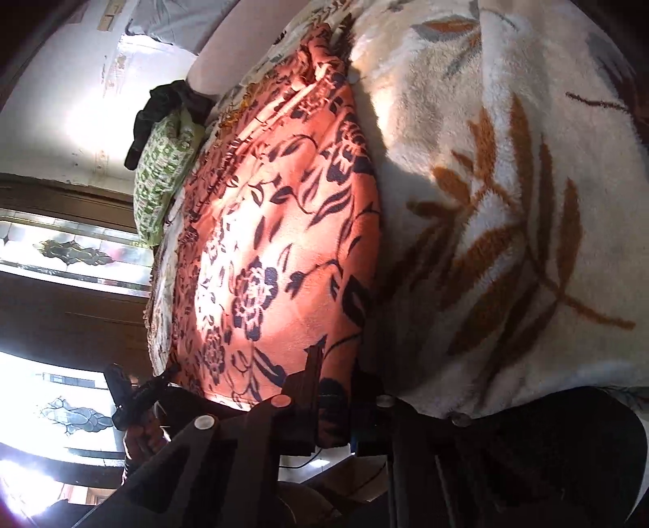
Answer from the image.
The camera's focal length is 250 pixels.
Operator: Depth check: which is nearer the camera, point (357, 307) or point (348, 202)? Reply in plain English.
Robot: Out of point (357, 307) and point (348, 202), closest to the camera is point (357, 307).
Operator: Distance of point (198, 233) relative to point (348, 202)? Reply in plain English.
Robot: The distance from point (348, 202) to point (198, 233) is 32 cm.
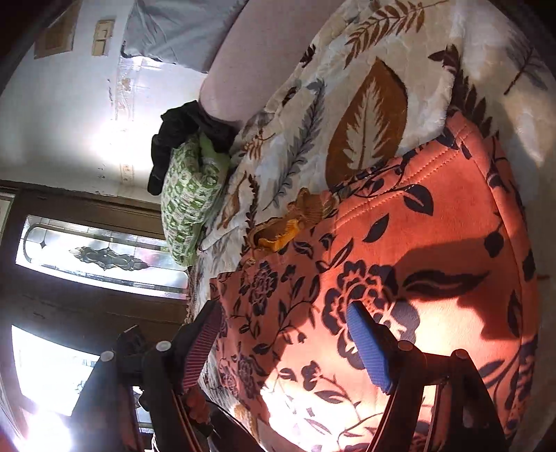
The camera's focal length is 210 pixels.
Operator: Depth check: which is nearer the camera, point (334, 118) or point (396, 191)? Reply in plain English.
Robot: Out of point (334, 118) and point (396, 191), closest to the camera is point (396, 191).
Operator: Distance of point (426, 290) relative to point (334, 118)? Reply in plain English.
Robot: The distance from point (334, 118) to point (426, 290) is 24 cm.
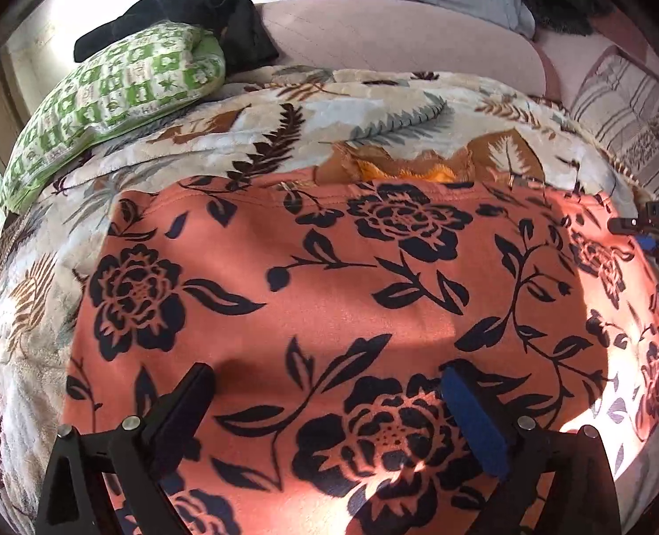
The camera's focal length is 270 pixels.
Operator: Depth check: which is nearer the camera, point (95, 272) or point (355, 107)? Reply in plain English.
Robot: Out of point (95, 272) and point (355, 107), closest to the camera is point (95, 272).
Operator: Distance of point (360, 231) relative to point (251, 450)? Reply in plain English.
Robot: The distance from point (251, 450) to point (360, 231) is 12 cm.
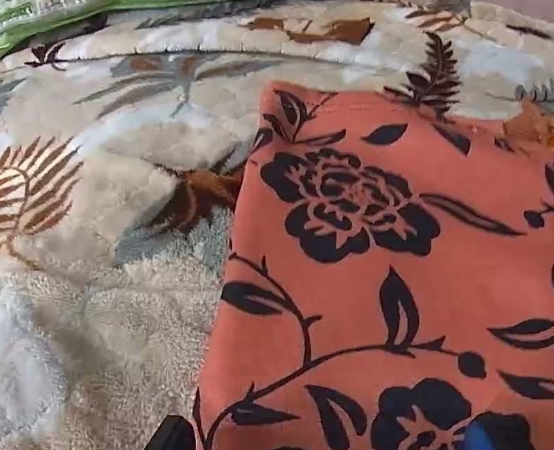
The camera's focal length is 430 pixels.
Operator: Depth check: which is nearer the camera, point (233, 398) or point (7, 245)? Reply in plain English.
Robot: Out of point (233, 398) and point (7, 245), closest to the camera is point (233, 398).
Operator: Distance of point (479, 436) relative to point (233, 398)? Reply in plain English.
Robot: The distance from point (233, 398) to point (479, 436) is 8 cm.
